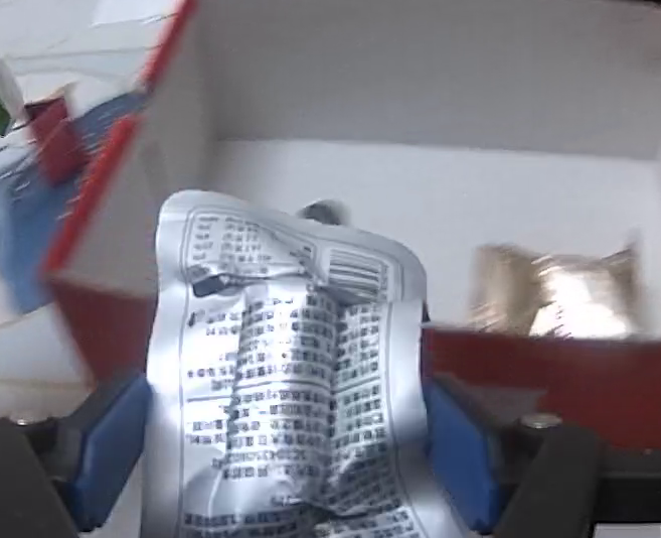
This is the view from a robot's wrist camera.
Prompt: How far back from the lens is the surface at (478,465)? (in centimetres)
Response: 10.4 centimetres.

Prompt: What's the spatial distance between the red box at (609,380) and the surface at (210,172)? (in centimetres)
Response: 27.6 centimetres.

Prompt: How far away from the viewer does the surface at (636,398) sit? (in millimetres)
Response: 257 millimetres.

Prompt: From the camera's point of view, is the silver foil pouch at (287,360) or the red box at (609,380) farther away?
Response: The red box.

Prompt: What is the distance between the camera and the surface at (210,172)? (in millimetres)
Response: 444 millimetres.

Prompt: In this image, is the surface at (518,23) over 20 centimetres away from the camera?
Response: Yep.

